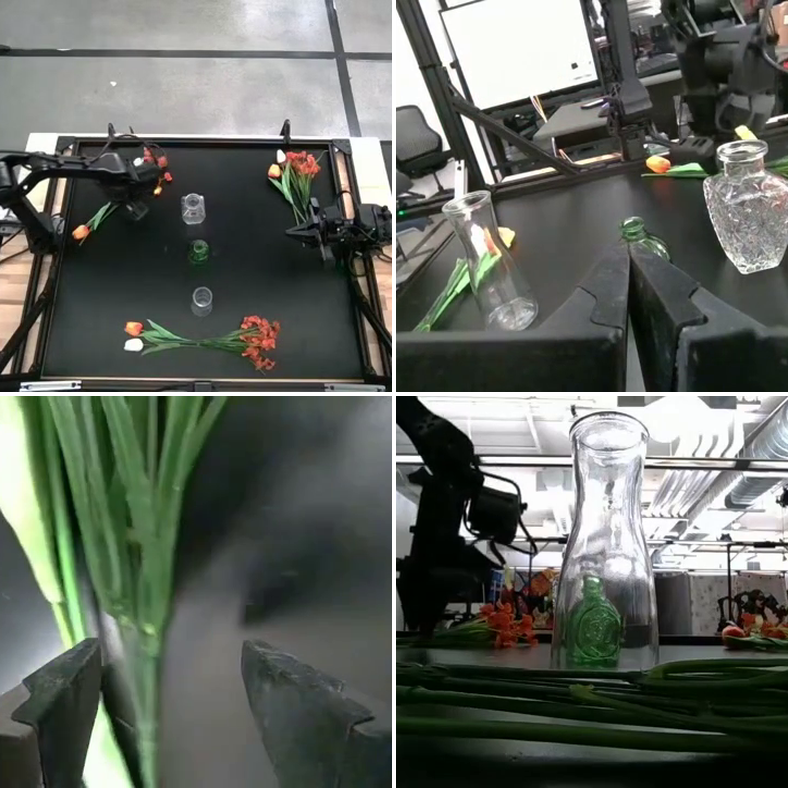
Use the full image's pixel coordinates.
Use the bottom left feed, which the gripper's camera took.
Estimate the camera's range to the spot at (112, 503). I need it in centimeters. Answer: 10.4 cm
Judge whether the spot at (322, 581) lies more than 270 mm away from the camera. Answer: Nope
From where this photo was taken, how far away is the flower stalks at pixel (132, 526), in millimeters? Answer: 108 mm
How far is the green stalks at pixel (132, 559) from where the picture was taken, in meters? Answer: 0.113 m
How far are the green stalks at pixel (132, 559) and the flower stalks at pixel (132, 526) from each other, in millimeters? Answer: 11 mm
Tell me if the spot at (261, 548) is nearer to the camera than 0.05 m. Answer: Nope
